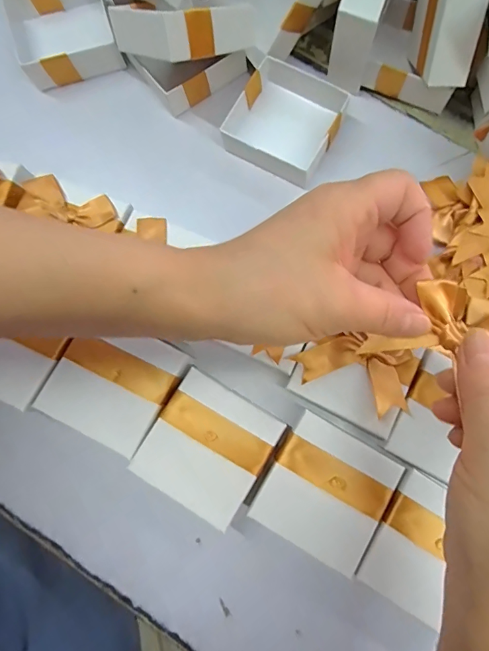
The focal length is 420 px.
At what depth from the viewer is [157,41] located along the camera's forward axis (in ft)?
0.87

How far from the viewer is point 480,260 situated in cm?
26.5

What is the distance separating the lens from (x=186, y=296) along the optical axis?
16.2cm

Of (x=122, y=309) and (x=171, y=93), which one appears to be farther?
(x=171, y=93)

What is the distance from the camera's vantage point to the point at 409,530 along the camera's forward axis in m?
0.24

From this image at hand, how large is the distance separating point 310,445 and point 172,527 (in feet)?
0.34

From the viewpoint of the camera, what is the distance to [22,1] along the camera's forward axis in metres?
0.34

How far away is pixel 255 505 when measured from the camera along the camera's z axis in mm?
251

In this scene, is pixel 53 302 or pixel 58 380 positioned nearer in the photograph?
pixel 53 302

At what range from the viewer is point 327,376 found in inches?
10.06

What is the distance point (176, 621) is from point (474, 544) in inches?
8.08

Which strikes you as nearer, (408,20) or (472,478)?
(472,478)

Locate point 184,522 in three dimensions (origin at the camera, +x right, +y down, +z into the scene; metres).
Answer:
(-0.035, 0.125, 0.278)

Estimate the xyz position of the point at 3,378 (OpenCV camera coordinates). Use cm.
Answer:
(-14.4, 3.1, 27.8)

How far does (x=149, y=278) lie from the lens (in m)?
0.16

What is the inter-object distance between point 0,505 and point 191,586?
132 millimetres

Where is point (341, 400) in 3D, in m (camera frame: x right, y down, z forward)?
(0.062, 0.046, 0.254)

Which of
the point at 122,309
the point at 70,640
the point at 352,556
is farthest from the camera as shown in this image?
the point at 70,640

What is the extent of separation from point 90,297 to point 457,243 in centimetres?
22.6

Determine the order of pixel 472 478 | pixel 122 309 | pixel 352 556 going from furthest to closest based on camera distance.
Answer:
pixel 352 556 → pixel 122 309 → pixel 472 478

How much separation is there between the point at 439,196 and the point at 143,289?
223 millimetres

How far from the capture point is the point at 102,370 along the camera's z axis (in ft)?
0.90

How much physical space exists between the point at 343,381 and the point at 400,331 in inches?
3.22
